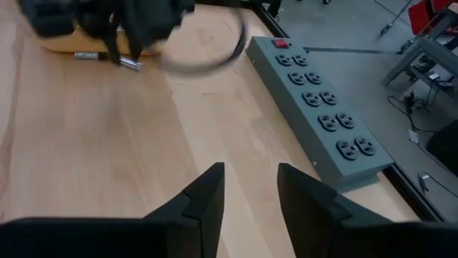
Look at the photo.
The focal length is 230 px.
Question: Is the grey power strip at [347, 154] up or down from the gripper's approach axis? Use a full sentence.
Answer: In gripper coordinates, pointing straight at the grey power strip at [347, 154] requires the gripper to move down.

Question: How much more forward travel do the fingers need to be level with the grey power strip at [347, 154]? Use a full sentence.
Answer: The gripper's remaining advance to be level with the grey power strip is 19.7 cm.

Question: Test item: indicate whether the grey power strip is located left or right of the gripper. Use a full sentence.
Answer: Aligning the TCP with the grey power strip requires a shift to the right.

